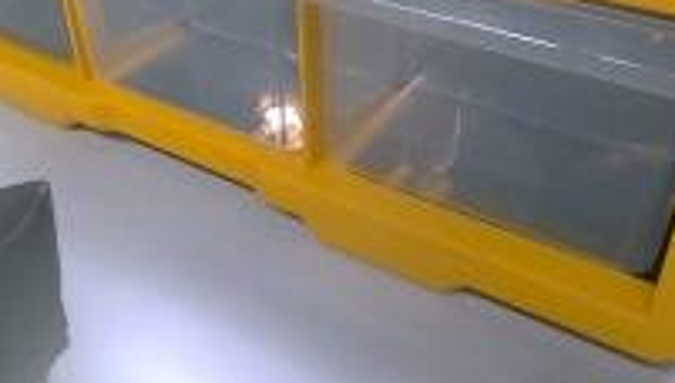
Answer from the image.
From this vantage point, how far off is the surface at (219, 304)? 24.3 cm
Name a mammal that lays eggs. The echidna is a mammal that lays eggs.
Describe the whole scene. A yellow-framed storage unit with see-through compartments stands on a pale, slightly shiny surface. A bright reflection shows on one of the compartments, and a dark grey shape pokes in at the left edge. The picture is rather blurry.
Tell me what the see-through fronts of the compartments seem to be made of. They seem to be made of clear plastic.
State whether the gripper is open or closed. I can't tell, because at most one part of the gripper, perhaps the dark grey shape at the left edge, is in view.
